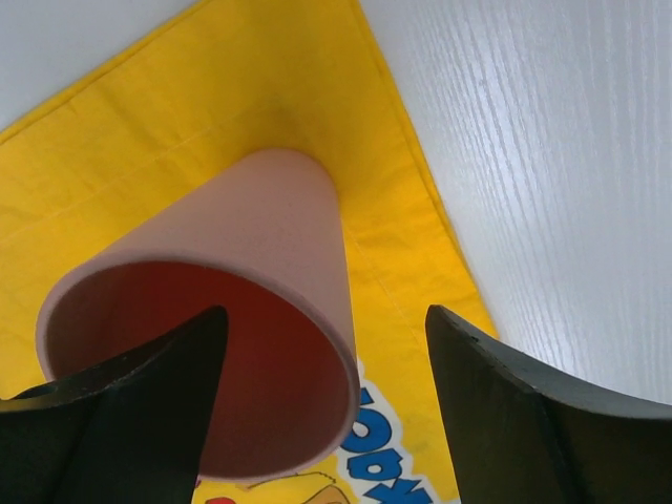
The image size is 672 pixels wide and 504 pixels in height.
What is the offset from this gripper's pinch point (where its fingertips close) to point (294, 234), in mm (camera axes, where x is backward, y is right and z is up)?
(29, -8, 26)

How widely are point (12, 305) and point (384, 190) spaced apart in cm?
25.1

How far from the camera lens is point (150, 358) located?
93 millimetres

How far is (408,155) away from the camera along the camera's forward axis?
0.20 metres

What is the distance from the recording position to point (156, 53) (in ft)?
0.60

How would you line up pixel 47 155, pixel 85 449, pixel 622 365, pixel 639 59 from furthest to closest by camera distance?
pixel 622 365, pixel 47 155, pixel 639 59, pixel 85 449

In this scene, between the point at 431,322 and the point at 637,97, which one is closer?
the point at 431,322

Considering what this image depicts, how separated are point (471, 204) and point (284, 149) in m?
0.10

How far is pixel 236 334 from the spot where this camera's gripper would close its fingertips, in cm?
4.1

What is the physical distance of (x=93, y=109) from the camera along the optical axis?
0.648 feet

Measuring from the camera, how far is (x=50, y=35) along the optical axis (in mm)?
183

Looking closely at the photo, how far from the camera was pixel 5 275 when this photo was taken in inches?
9.94

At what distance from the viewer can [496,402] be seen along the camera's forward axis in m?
0.09

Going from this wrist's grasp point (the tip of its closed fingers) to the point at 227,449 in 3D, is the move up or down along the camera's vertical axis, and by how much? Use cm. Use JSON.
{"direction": "down", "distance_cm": 4.4}

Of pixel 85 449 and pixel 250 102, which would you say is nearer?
pixel 85 449

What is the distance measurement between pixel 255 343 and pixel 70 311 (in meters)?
0.07

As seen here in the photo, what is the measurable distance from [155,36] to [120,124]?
0.05 meters

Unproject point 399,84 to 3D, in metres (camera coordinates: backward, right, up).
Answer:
(-0.184, 0.029, 0.077)

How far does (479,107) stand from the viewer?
187 millimetres

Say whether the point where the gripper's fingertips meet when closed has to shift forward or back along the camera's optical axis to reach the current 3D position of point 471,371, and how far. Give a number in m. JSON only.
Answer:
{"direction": "back", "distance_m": 0.046}

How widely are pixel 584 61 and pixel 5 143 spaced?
0.28 m

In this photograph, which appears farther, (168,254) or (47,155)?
(47,155)

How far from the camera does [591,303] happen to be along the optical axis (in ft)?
0.78

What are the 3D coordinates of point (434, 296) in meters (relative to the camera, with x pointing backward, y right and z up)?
(-0.240, 0.057, -0.024)

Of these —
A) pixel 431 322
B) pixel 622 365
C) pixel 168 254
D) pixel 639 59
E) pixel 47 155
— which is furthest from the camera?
pixel 622 365

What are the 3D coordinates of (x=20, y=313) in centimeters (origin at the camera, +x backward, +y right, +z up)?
(-26.8, -20.8, -3.8)

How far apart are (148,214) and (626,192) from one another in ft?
0.81
